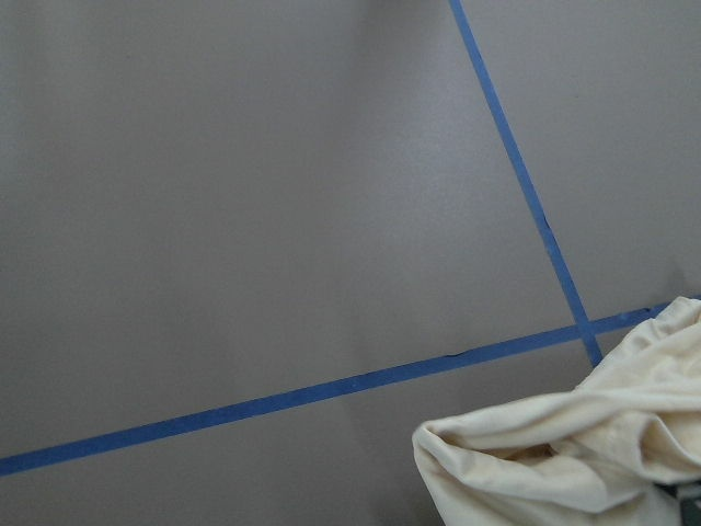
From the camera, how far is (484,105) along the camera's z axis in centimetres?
41.3

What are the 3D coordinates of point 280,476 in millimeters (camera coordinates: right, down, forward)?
(-42, 127, 308)

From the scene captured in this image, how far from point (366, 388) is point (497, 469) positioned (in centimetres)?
9.3

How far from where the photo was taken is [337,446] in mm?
317

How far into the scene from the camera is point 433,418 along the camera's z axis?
32.7 cm

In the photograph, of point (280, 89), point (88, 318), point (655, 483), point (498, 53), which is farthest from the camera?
point (498, 53)

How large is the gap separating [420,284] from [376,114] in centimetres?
14.2

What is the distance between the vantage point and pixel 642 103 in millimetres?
428

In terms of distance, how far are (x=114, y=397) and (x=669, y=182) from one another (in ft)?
1.43

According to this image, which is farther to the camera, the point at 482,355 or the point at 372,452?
the point at 482,355

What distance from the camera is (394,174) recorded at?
38.4 centimetres

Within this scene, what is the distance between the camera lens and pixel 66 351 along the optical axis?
32.1 centimetres

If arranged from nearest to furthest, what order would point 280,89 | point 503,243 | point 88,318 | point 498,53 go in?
point 88,318
point 503,243
point 280,89
point 498,53

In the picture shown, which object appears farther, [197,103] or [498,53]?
[498,53]

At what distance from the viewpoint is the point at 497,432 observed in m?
0.29

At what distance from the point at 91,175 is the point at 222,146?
0.09 meters

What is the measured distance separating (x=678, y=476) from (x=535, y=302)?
0.13m

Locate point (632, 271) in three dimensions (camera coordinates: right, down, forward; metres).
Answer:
(0.208, 0.004, 0.375)

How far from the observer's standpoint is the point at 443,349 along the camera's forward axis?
0.34m

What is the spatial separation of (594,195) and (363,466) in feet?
0.87

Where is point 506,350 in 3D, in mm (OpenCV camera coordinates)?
(106, 57, 347)

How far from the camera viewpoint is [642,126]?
421 mm

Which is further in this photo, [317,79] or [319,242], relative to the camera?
[317,79]
